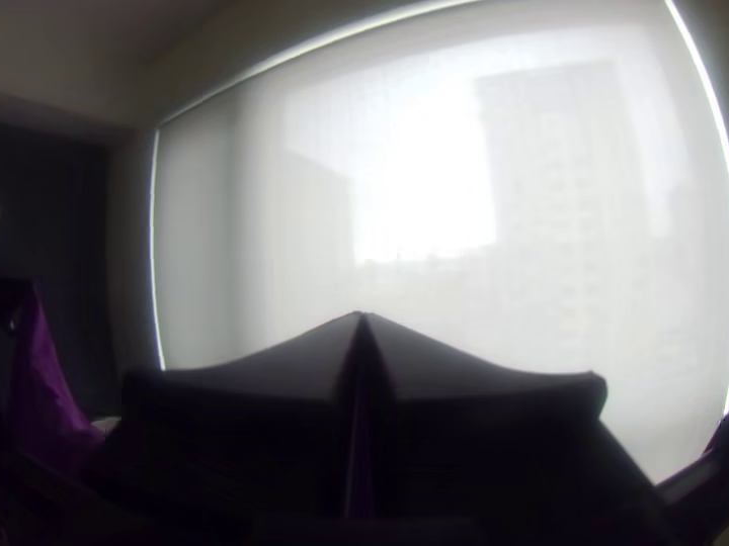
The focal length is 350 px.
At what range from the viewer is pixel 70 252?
1278 millimetres

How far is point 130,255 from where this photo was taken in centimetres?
132.8

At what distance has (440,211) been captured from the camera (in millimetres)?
751

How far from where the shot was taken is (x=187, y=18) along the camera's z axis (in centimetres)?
98.0

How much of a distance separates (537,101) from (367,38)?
489 millimetres

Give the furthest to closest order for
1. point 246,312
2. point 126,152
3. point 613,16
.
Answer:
point 126,152, point 246,312, point 613,16

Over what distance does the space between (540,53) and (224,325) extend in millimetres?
1180

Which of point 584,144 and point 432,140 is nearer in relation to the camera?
point 584,144

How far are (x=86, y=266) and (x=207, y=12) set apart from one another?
1.344 m

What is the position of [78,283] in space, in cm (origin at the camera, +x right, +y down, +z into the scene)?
(-143.5, 10.6, 131.5)

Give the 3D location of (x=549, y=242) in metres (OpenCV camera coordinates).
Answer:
(0.387, -0.056, 0.655)

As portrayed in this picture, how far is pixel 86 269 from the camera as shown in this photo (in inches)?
53.51

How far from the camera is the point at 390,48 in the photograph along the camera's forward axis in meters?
0.767

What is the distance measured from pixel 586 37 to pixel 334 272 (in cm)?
86.9

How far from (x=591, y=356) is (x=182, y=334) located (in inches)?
50.42

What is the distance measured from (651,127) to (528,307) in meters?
0.501

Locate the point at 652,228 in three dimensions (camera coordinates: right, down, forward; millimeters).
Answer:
(608, -73, 544)

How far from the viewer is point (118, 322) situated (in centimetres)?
143.2

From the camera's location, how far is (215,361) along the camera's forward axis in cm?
108.5

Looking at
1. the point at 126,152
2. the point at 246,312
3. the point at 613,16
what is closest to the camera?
the point at 613,16

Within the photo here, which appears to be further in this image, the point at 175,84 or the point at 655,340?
the point at 175,84

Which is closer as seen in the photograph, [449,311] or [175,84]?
[449,311]

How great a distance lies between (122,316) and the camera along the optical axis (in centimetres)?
140.8
